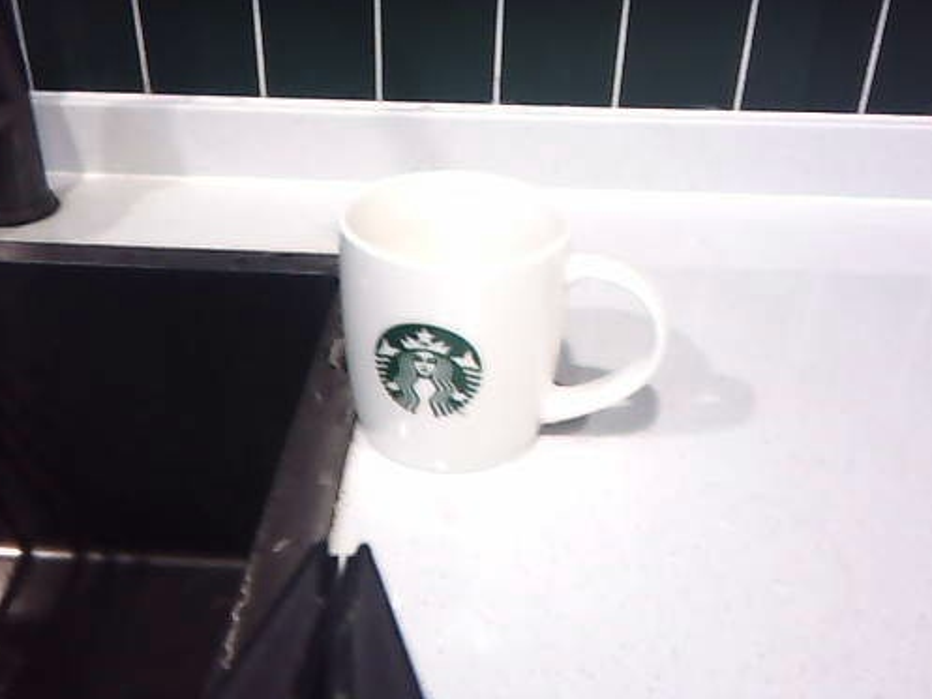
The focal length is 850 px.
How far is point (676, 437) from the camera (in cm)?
34.3
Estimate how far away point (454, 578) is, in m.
0.277
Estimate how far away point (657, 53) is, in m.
0.538
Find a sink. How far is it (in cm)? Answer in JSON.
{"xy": [104, 420], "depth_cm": 49.5}
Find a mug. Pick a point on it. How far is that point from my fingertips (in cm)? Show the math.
Where the fingertips would meet: at (351, 578), depth ≈ 9.6 cm
Mug: at (456, 327), depth ≈ 28.9 cm
Forward = object depth − fingertip depth = 28.9 − 9.6 = 19.3 cm
Right of the fingertips ≈ 1.8 cm
Down from the fingertips ≈ -1.0 cm
Total distance = √(forward² + right² + down²) = √(19.3² + 1.8² + (-1.0)²) = 19.4 cm
